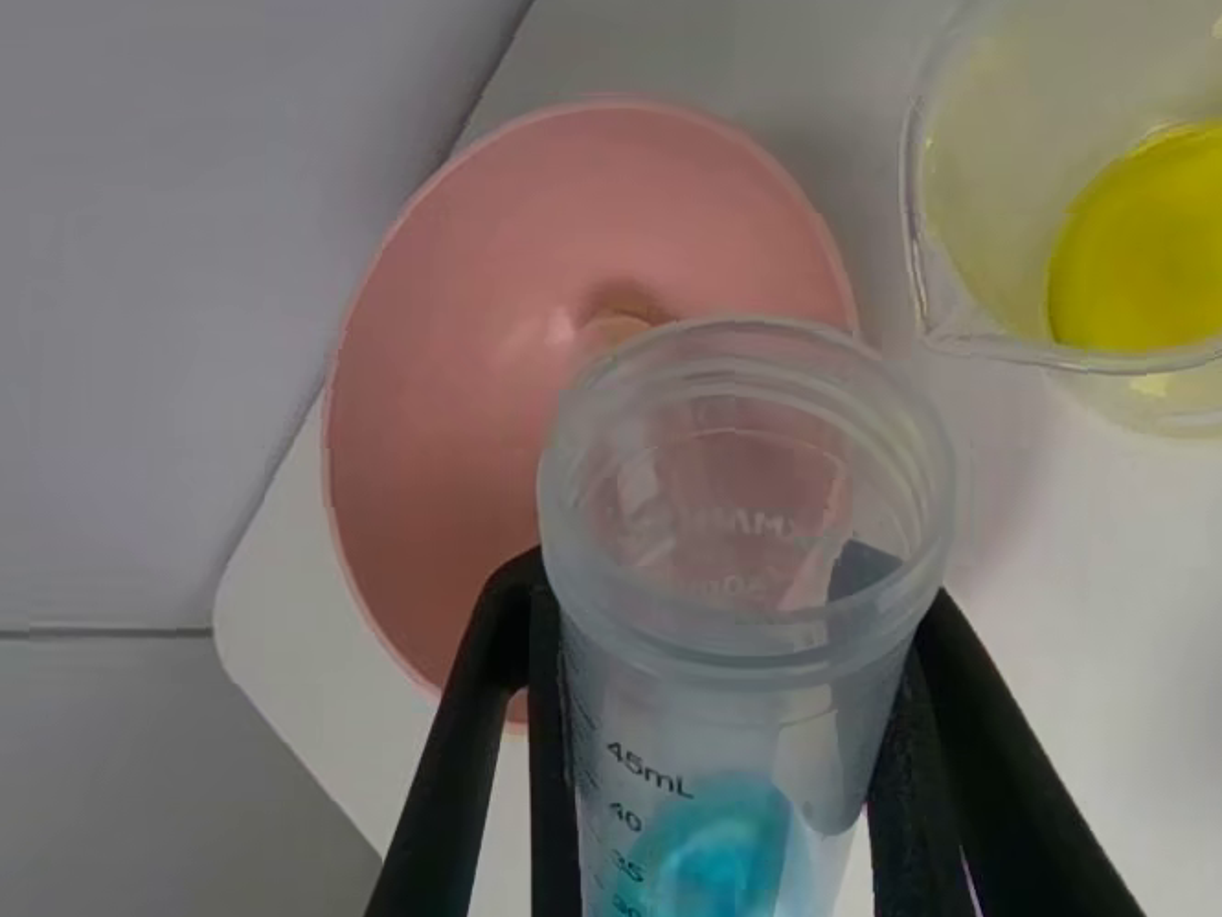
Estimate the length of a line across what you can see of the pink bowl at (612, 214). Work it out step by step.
True size ≈ 14.2 cm
Edges: (333, 523), (760, 149)
Size in the image = √((760 - 333)² + (523 - 149)²) = 568 px
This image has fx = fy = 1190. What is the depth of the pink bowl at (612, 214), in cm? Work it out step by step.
Distance = focal length × true size / size in the image = 1190 × 14.2 / 568 = 29.8 cm
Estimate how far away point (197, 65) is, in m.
0.305
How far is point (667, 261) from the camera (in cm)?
31.6
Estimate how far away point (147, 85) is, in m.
0.300
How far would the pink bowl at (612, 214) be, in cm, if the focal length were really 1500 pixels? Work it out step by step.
Distance = focal length × true size / size in the image = 1500 × 14.2 / 568 = 37.5 cm
